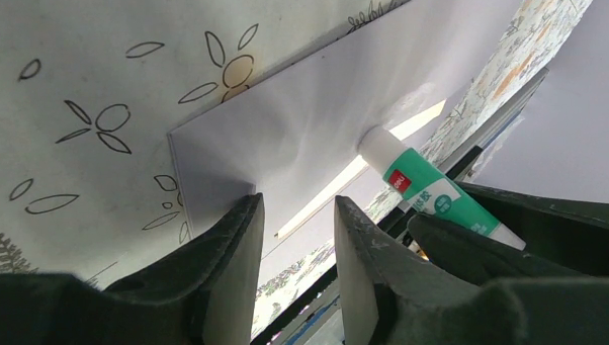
please estimate depth for the point at <77, 200>
(in inches) Answer: 3.5 inches
Which object has the greater depth, the point at <371, 22> or the point at <505, 7>? Answer: the point at <505, 7>
Which sits further from the lens, the point at <271, 59> or the point at <372, 88>? Answer: the point at <372, 88>
